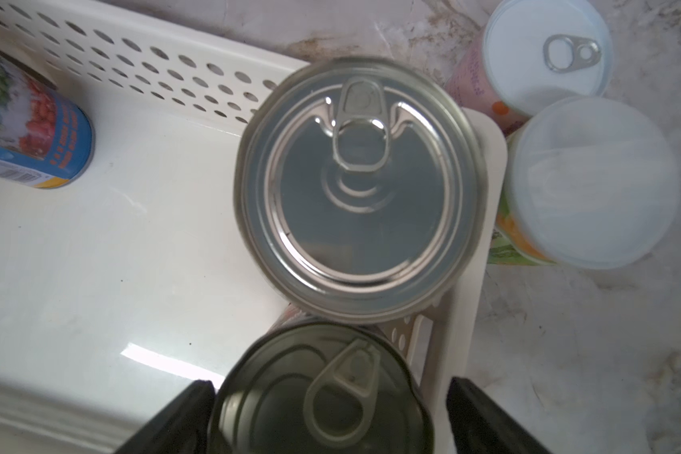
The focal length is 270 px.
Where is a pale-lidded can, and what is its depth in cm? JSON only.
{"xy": [586, 179], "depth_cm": 12.2}
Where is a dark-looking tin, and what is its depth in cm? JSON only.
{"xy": [320, 408], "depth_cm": 8.8}
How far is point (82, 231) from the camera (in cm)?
19.5
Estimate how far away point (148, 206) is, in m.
0.197
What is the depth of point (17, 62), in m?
0.159
